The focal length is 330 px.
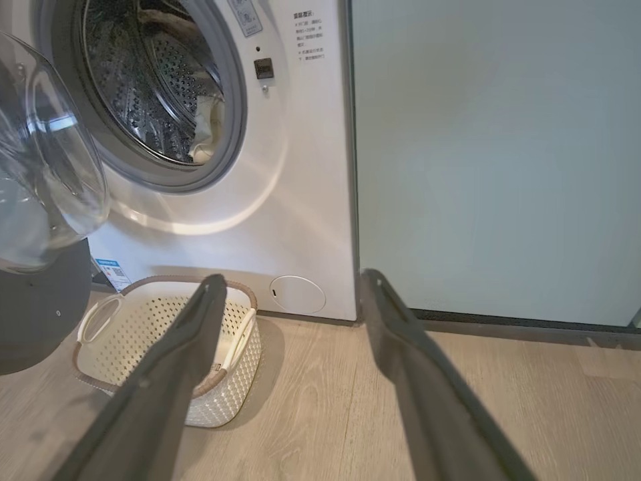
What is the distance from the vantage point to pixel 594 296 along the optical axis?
50.6 centimetres

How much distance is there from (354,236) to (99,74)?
52.3cm

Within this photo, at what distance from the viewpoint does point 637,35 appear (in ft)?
1.00

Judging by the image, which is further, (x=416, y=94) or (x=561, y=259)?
(x=561, y=259)

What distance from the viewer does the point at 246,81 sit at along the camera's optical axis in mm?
410

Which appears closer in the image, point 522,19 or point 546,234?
point 522,19

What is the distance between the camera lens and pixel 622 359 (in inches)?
23.09

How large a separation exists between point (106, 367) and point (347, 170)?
543 millimetres

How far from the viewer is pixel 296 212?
0.51m

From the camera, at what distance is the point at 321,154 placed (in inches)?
17.15

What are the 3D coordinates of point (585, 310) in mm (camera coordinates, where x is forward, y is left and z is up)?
(526, -412, -109)

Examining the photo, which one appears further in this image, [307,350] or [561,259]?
[307,350]

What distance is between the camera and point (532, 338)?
0.63 meters

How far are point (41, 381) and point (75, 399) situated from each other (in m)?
0.13

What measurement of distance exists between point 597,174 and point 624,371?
15.68 inches

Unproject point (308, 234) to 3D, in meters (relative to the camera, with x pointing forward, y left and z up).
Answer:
(0.528, 0.019, 0.009)

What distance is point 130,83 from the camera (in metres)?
0.61

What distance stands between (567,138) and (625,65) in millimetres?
81

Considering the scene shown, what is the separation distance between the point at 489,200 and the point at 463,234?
6.0 cm

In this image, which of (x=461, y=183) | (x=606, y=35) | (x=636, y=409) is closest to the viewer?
(x=606, y=35)

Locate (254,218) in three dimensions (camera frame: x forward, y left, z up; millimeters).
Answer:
(533, 109, 35)

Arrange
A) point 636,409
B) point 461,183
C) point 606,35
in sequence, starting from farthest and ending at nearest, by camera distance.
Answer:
point 636,409 → point 461,183 → point 606,35

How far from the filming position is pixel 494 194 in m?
0.43
